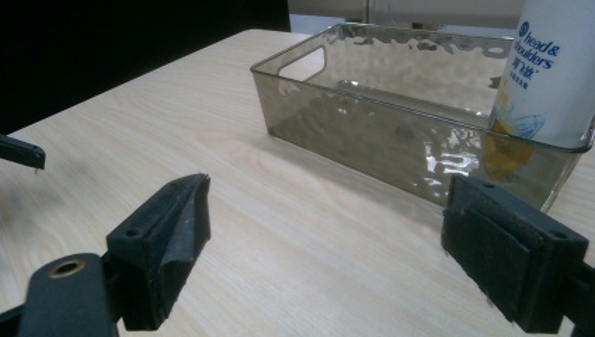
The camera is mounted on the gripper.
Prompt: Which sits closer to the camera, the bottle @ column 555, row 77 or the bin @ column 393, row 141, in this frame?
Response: bottle

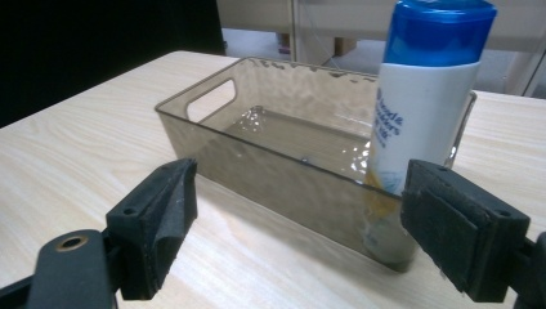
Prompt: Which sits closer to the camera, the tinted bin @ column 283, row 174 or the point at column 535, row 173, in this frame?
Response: tinted bin @ column 283, row 174

